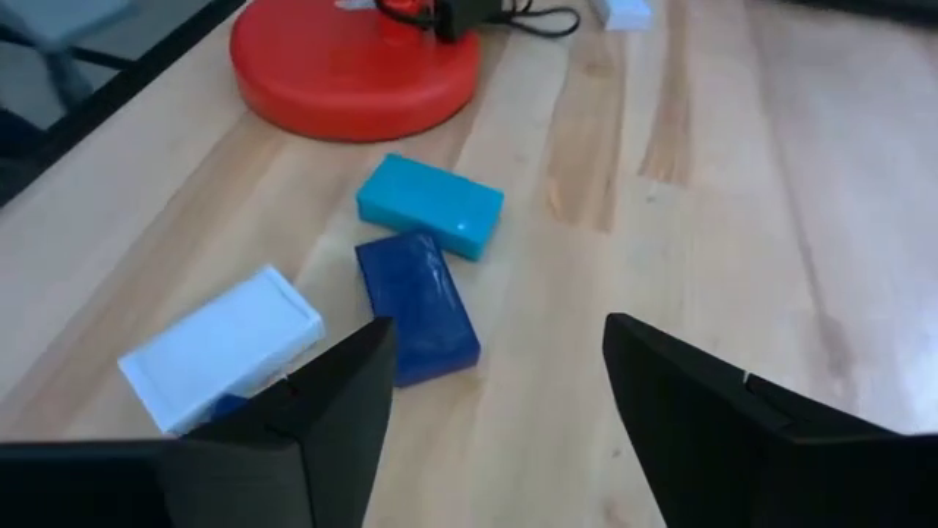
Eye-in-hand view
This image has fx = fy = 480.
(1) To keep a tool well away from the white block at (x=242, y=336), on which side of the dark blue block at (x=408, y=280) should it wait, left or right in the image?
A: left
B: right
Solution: B: right
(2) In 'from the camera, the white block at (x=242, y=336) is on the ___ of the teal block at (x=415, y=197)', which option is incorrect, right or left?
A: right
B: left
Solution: A: right
